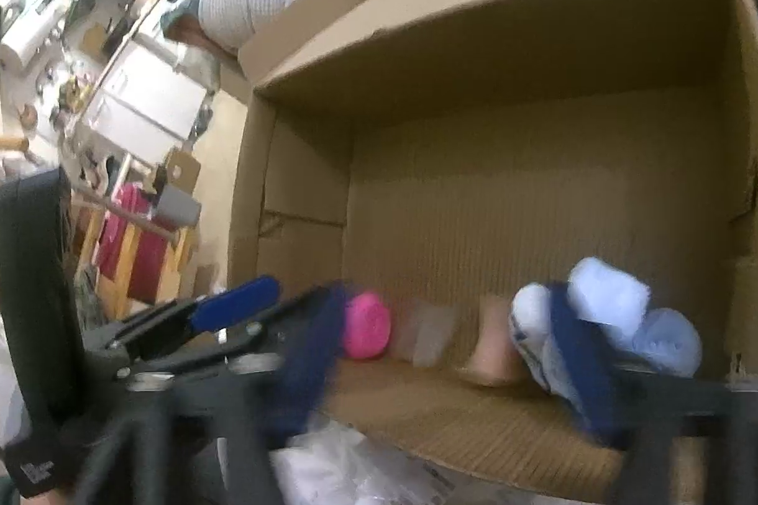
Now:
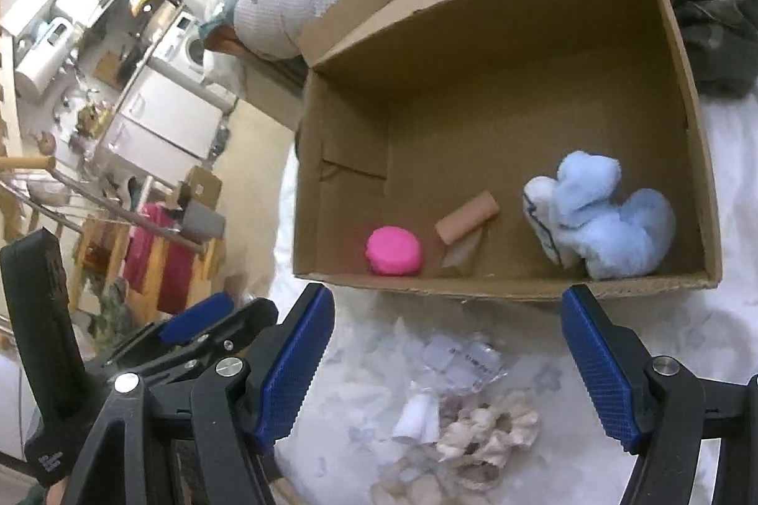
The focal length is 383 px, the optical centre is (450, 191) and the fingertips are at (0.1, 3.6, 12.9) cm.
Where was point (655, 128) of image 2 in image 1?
[694, 216]
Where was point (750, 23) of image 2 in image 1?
out of view
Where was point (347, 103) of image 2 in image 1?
[298, 134]
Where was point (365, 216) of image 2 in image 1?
[316, 274]
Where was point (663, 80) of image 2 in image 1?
[711, 150]
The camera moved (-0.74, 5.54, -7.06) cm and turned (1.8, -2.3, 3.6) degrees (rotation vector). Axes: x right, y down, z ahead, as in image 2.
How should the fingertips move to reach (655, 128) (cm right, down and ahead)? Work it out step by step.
Match in image 1: (694, 216)
Lens distortion: too large to triangulate
Depth by eye ~ 23.8 cm
Right of the camera ~ 14.4 cm
Down from the camera ~ -4.5 cm
From the fingertips = (right, down, depth) - fingertips = (14.4, -4.5, 23.8) - (0.1, 3.6, 12.9) = (14.3, -8.1, 10.9) cm
Between the fingers? no
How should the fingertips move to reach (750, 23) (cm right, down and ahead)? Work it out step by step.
Match in image 1: out of view, so can't triangulate
Depth by eye ~ 18.7 cm
Right of the camera ~ 21.2 cm
Down from the camera ~ -11.9 cm
From the fingertips = (right, down, depth) - fingertips = (21.2, -11.9, 18.7) - (0.1, 3.6, 12.9) = (21.1, -15.5, 5.8) cm
Between the fingers? no
